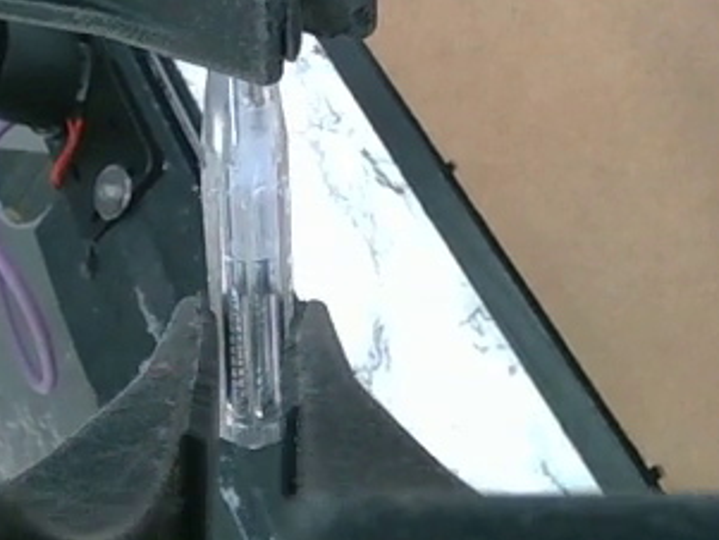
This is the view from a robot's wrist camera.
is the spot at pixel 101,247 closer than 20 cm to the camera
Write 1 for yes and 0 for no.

0

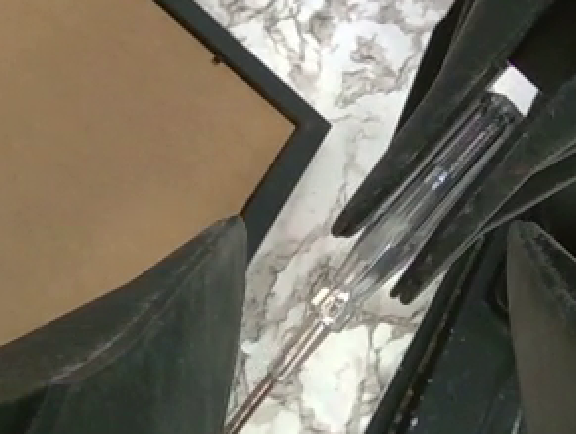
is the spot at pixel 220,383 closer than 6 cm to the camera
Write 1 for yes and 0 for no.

0

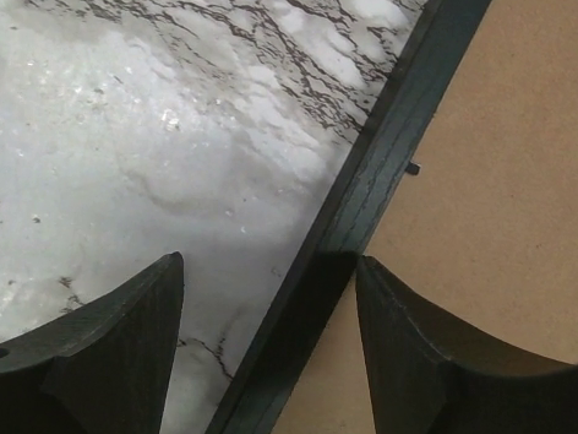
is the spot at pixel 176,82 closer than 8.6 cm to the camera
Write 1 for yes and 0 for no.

0

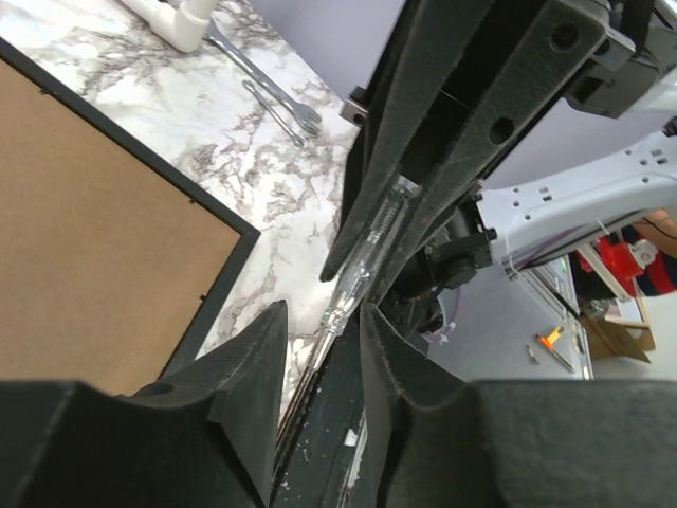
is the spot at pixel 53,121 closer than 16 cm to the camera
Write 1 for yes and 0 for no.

0

